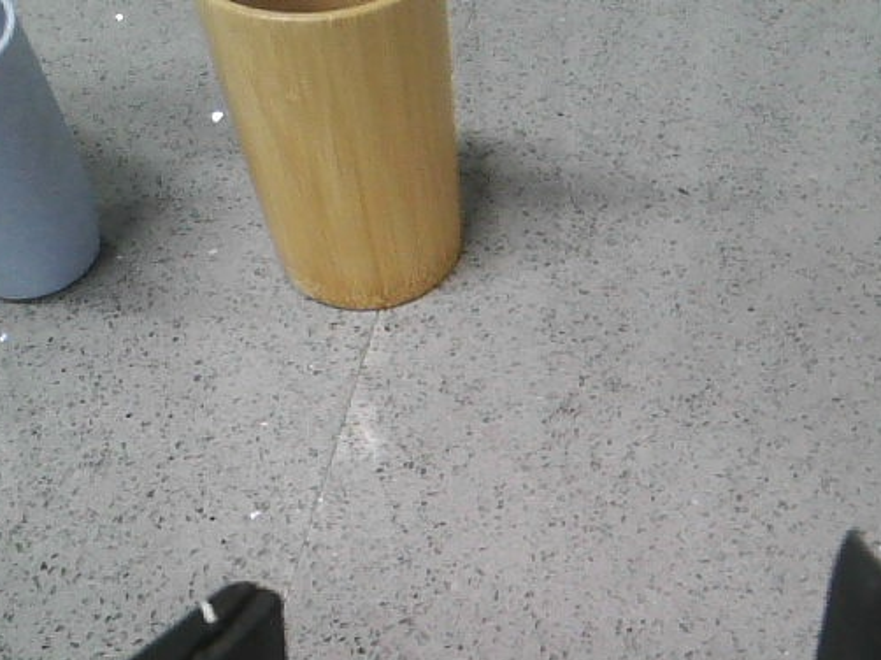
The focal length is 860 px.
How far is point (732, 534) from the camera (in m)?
0.303
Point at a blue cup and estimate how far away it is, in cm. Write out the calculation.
Pixel: (25, 178)
Edges: (37, 58), (37, 297)
Span in the image = 297 - 58 = 239 px
Real span ≈ 9.6 cm
Depth = focal length × real span / span in the image = 860 × 9.6 / 239 = 34.5 cm
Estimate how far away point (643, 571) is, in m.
0.296
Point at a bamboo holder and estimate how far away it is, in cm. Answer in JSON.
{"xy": [343, 141], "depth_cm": 29.0}
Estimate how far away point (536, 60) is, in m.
0.458
